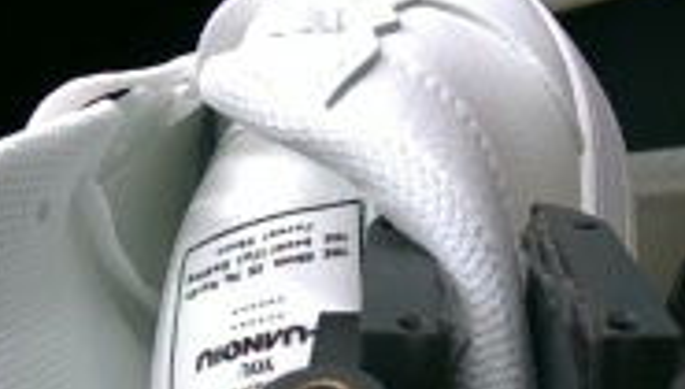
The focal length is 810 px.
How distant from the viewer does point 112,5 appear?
52.09 inches

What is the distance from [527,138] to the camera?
150mm

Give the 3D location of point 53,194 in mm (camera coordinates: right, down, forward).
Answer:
(-35, 0, 103)

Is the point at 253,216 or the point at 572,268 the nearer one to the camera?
the point at 572,268

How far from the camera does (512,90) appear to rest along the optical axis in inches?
6.00

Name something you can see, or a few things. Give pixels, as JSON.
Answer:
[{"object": "white sneaker", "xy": [368, 198]}]

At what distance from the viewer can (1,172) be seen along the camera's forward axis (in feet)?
0.33

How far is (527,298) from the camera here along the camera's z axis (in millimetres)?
96

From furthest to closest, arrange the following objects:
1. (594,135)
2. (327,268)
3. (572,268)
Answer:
(594,135), (327,268), (572,268)

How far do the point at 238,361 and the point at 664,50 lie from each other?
6.012ft

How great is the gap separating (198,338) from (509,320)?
1.64 inches

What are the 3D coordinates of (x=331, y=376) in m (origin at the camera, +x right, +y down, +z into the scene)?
(-0.001, 0.017, 0.073)

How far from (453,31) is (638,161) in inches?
18.77

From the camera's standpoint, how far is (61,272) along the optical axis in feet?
0.33

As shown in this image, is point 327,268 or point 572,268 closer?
point 572,268

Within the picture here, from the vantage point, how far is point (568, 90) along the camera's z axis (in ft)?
0.53

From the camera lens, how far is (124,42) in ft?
4.37

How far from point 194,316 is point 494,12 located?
91mm
